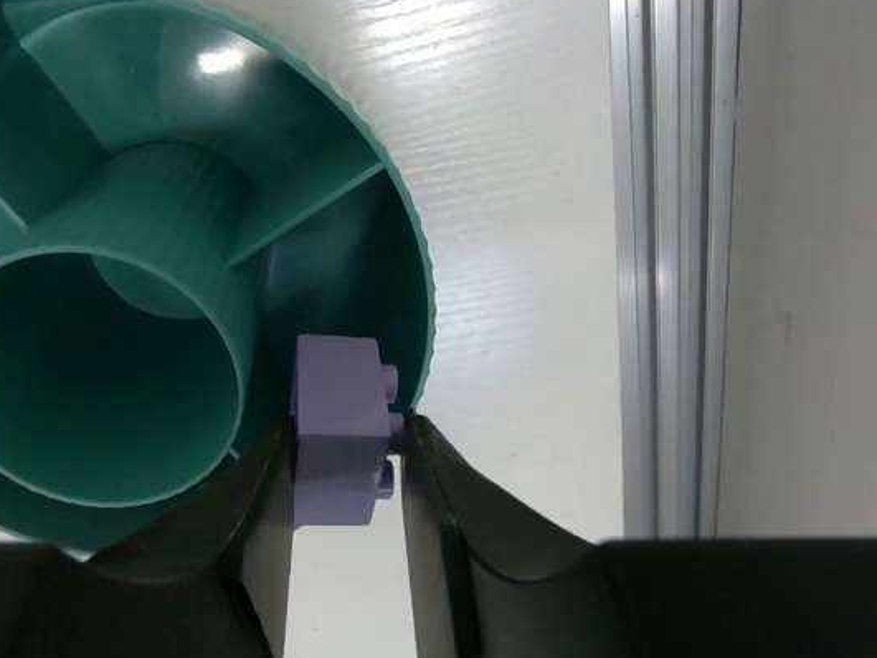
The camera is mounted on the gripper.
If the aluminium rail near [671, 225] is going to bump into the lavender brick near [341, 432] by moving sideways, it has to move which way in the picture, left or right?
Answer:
left
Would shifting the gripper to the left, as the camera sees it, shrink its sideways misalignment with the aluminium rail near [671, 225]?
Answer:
no
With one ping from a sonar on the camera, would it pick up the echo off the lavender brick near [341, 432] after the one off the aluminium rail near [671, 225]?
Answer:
no
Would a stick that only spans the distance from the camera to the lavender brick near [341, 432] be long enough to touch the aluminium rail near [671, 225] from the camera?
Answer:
no
